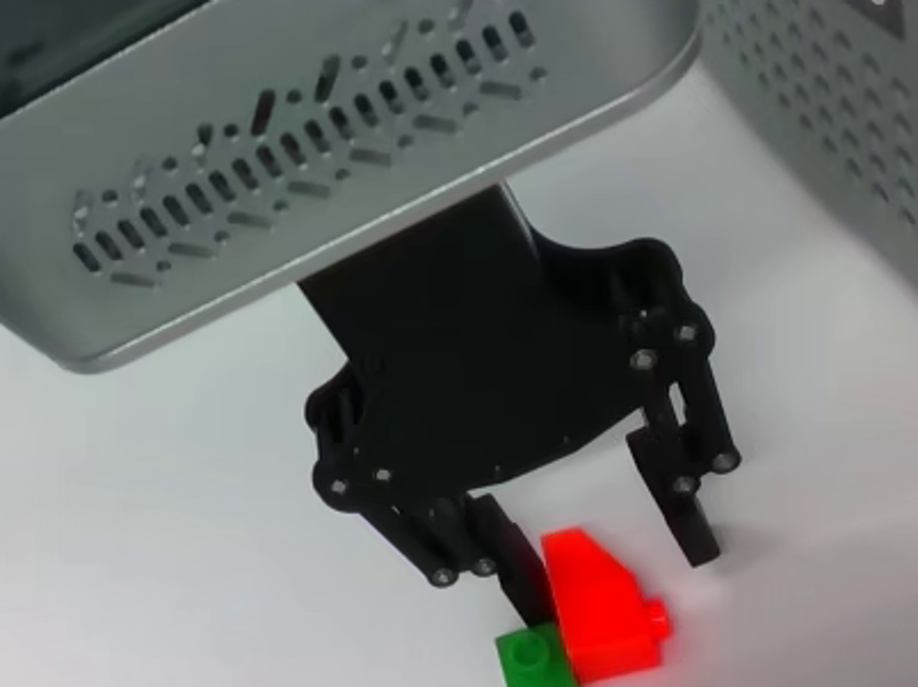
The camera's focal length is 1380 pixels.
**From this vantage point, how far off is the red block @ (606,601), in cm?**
31.5 centimeters.

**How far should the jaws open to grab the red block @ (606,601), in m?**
0.020 meters.

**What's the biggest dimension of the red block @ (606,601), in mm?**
30 millimeters.

